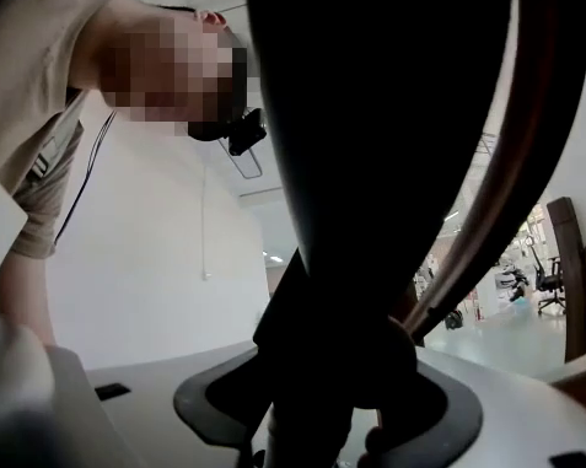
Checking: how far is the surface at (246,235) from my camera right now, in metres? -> 3.01m
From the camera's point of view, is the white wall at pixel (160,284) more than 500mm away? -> yes
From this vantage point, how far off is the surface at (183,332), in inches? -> 48in
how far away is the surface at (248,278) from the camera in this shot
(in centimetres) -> 275cm
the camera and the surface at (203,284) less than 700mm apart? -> no
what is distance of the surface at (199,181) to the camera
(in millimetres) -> 1882mm
